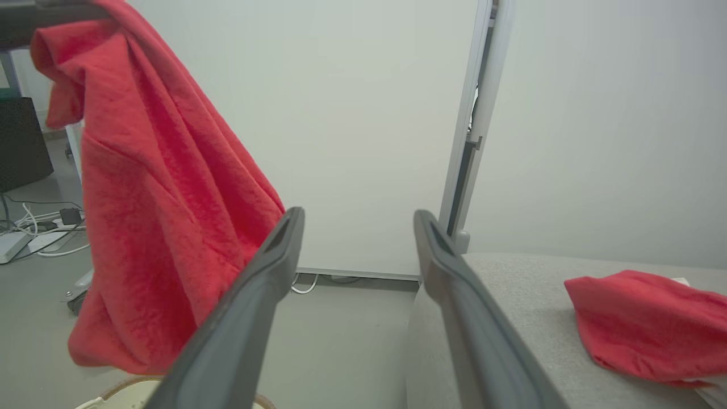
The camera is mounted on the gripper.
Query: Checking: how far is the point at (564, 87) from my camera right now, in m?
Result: 0.619 m
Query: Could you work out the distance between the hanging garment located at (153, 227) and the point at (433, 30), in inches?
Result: 25.4 in
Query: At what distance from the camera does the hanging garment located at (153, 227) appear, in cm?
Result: 14.5 cm
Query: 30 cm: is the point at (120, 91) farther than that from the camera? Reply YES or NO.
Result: NO
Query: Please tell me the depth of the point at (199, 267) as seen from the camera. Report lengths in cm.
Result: 15.2 cm
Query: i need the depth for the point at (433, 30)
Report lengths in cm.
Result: 59.1 cm
